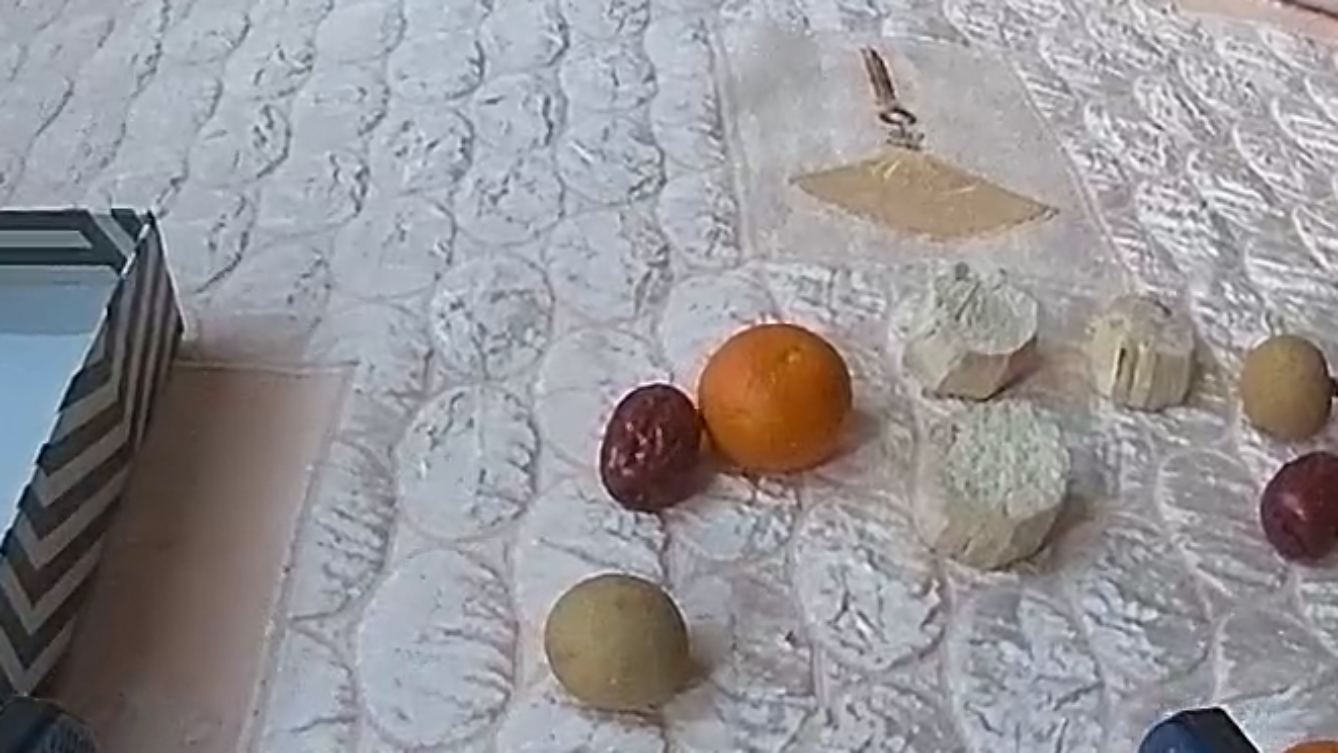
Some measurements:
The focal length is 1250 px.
Query: If a waterline drawn on the image rose steadily from its bottom edge, which of the greenish-brown round fruit at (612, 636) or the red date would it reach last?
Result: The red date.
Query: In top-left-origin pixel coordinates, would checking whether the y of the greenish-brown round fruit at (612, 636) is below the y of the orange at (782, 389) numerically return true?
Result: No.
